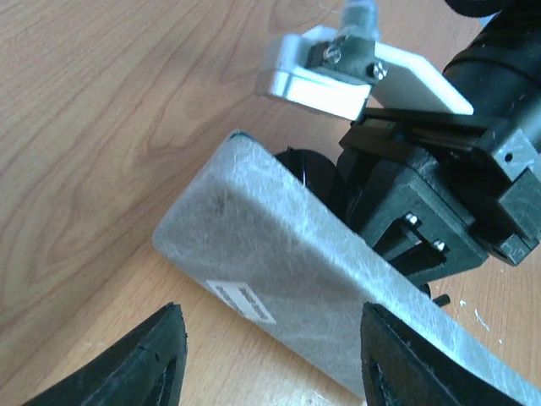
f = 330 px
**Question:** What's the fingertip-to-target distance if the target is the white label seen at 237,295 (mm)?
**Answer:** Around 43 millimeters to the white label seen at 237,295.

